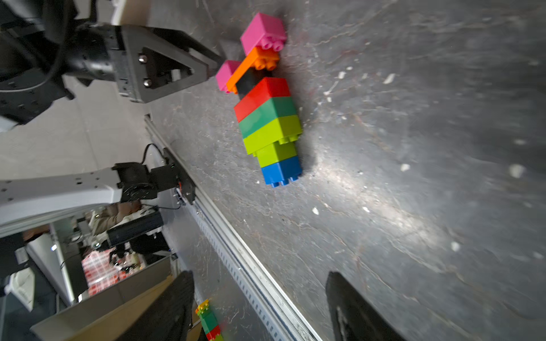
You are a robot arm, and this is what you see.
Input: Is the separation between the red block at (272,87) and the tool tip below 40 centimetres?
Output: yes
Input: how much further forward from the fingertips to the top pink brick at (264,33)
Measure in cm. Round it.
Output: 15 centimetres
